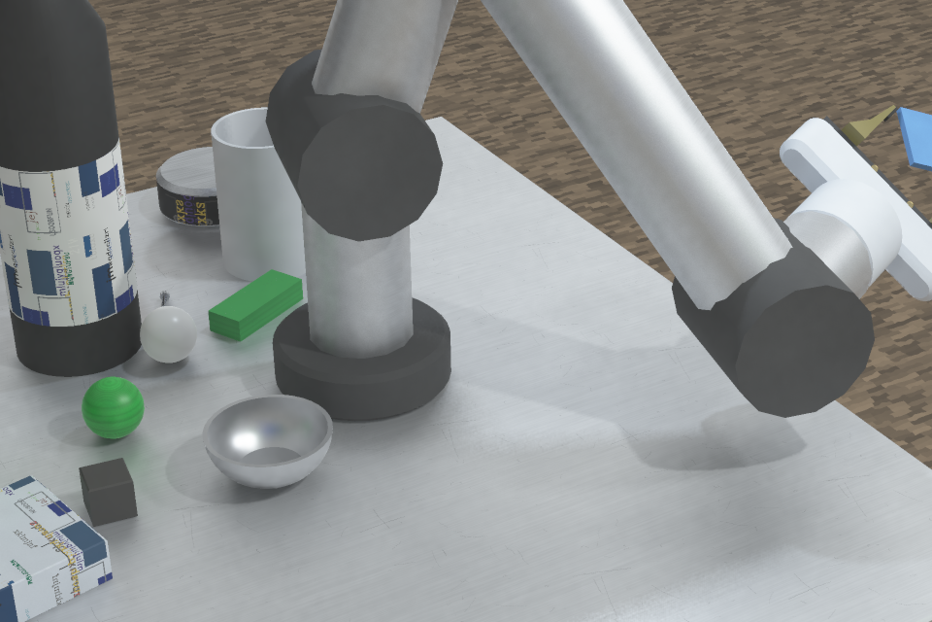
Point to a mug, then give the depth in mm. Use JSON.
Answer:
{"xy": [255, 199], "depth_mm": 1313}

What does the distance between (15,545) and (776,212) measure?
6.630 feet

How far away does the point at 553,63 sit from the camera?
3.503 feet

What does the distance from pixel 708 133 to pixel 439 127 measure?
0.525 metres

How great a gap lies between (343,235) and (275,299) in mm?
190

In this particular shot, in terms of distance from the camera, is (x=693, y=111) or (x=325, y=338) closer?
(x=693, y=111)

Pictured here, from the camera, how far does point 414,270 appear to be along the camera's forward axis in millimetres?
1360

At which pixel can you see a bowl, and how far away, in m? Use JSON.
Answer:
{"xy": [268, 439], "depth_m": 1.156}

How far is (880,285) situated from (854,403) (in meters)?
0.331

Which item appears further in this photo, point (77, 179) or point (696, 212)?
point (77, 179)

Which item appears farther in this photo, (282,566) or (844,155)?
(844,155)

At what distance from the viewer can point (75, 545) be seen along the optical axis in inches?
40.45

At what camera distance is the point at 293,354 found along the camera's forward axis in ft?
3.909

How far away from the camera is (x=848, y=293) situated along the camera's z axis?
3.513 ft

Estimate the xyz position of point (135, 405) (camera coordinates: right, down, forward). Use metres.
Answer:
(-0.211, 0.060, 1.155)

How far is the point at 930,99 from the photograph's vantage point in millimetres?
3254

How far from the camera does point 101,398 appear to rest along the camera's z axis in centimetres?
114.8

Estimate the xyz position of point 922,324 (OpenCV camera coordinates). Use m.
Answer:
(0.650, 0.019, 2.577)

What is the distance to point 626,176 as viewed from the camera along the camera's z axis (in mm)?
1083
